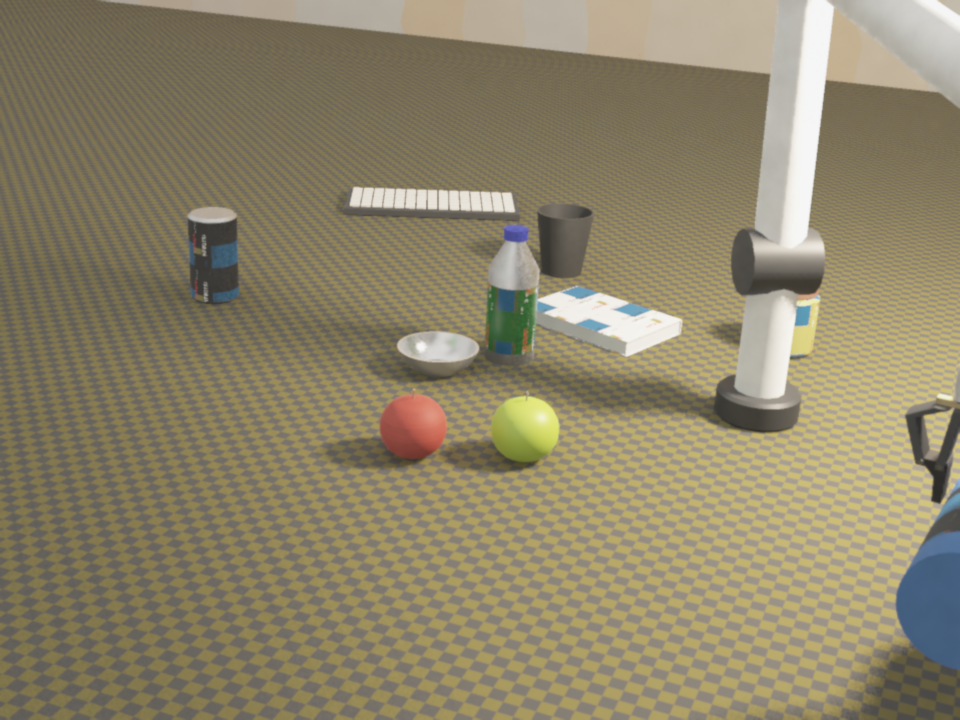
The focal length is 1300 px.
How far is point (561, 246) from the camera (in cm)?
193.7
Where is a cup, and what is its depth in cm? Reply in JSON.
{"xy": [563, 238], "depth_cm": 193.0}
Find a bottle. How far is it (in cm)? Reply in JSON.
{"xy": [512, 301], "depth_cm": 160.3}
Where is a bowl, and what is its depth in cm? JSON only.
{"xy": [438, 352], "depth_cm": 164.1}
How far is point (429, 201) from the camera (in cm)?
226.4
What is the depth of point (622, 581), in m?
1.179
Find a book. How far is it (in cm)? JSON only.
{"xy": [605, 320], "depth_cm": 174.5}
